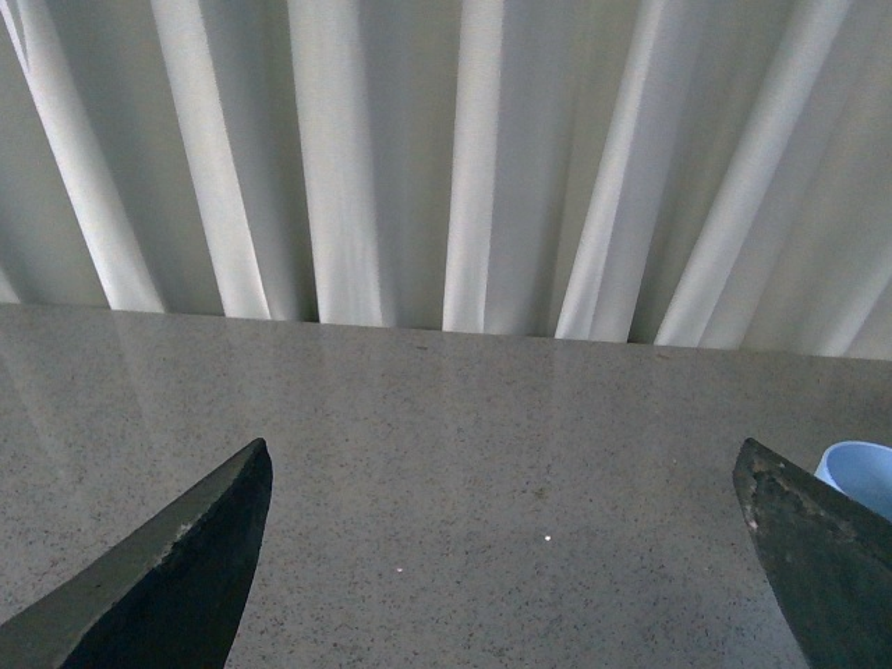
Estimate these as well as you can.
> Are my fingertips within 30in of the blue cup at column 856, row 467?
(a) Yes (b) No
(a)
